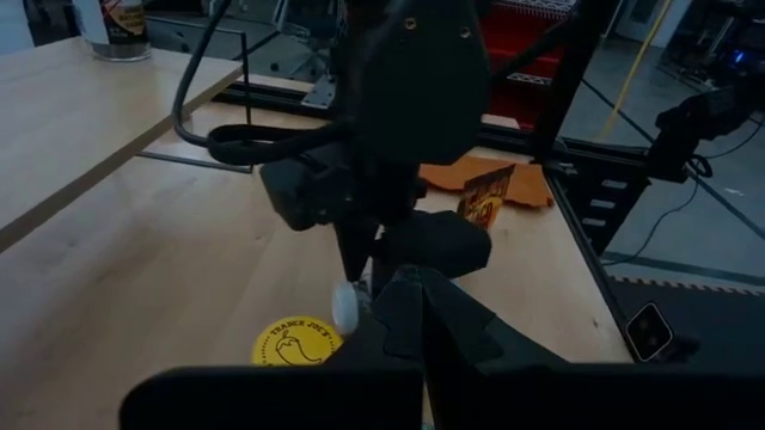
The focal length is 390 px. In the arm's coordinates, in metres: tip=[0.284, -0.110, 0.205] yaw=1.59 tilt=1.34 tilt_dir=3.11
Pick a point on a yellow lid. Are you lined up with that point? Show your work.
Yellow lid: at (295, 343)
Going straight down, the gripper lands: below the image
Gap right in the image ~ -0.039 m
Gap up in the image ~ 0.053 m
Image right, in the arm's axes = (cos(yaw), sin(yaw)) = (cos(1.59), sin(1.59)) = (-0.019, 1.000)
Image up, in the arm's axes = (-sin(yaw), cos(yaw)) = (-1.000, -0.019)
Move = gap right * image right + gap up * image up = -0.039 * (-0.019, 1.000) + 0.053 * (-1.000, -0.019) = (-0.052, -0.040) m
Target = tip + move = (0.284, -0.110) + (-0.052, -0.040) = (0.232, -0.150) m
Length of the move = sqrt((-0.052)**2 + (-0.040)**2) = 0.066 m
Lined up (within 0.02 m)? 0.066 >= 0.02, so no
